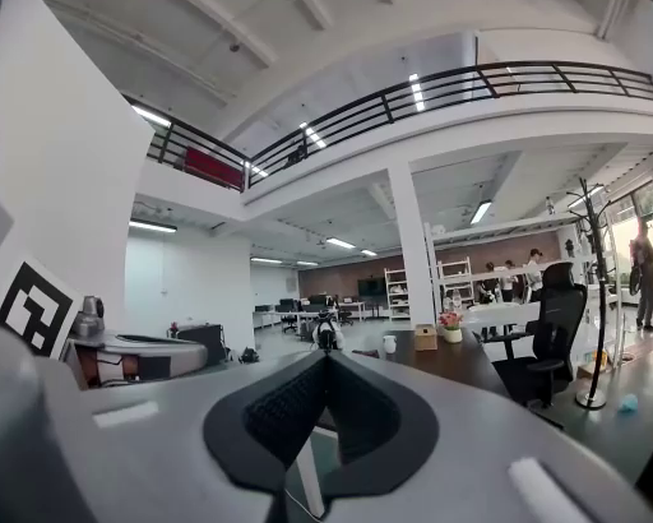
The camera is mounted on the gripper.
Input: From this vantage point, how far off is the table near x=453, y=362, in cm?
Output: 75.0 centimeters.
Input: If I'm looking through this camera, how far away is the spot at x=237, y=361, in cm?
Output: 315.6 centimeters.
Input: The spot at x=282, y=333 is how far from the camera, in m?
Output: 5.618 meters.
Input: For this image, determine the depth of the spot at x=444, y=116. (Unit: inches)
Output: 53.5 inches.
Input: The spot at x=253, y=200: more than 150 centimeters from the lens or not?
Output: Yes.
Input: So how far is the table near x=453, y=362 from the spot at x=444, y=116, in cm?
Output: 199.1 centimeters.
